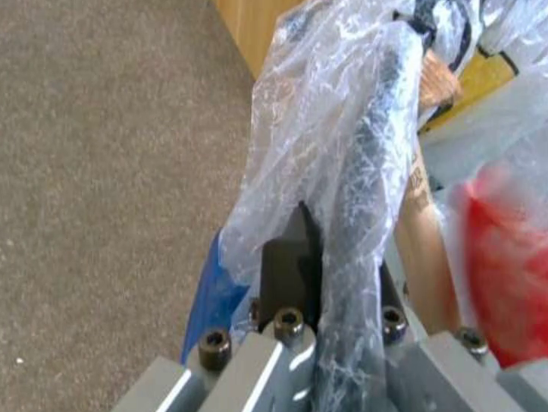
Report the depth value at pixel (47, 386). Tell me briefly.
Approximately 13.2 in.
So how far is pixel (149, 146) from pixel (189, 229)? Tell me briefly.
~3.8 in
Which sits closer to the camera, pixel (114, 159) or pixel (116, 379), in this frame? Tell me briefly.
Looks like pixel (116, 379).
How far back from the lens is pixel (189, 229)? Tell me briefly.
Pixel (189, 229) sits about 16.4 in away.
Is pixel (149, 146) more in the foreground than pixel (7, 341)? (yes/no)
No.
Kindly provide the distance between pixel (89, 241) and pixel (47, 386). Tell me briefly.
That's roughly 4.4 in.
